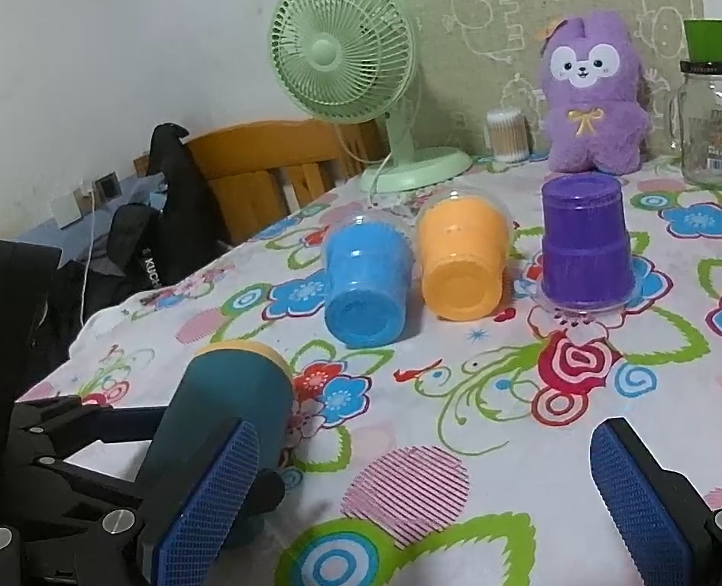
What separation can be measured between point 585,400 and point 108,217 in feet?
4.86

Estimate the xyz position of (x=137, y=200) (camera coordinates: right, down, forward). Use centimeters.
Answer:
(-64.5, -26.0, 122.4)

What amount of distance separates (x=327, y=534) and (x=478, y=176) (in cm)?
53.9

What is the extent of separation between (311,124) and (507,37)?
41.3cm

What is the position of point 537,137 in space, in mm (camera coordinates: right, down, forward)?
(263, -238, 651)

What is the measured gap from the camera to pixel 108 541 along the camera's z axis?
0.07 m

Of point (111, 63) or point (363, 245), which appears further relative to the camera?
point (111, 63)

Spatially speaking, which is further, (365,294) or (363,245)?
(363,245)

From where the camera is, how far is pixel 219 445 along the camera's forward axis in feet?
0.33

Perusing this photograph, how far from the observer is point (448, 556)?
0.556 ft

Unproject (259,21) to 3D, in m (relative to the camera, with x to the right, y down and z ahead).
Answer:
(-0.230, -0.565, 0.855)

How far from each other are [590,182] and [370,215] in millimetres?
338

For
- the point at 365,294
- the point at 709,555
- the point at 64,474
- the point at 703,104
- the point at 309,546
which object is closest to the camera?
the point at 709,555

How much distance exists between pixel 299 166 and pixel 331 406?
0.76 meters

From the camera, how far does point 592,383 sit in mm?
228

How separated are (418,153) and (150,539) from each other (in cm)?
71.6

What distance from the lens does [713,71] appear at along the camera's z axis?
337 millimetres

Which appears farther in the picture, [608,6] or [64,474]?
[608,6]

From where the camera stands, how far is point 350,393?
28.6 cm

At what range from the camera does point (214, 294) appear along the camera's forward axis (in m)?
0.49

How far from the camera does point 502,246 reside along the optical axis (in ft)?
1.04

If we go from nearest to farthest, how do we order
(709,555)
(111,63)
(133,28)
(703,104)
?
(709,555) → (703,104) → (133,28) → (111,63)

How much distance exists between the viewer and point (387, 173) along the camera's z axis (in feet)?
2.22
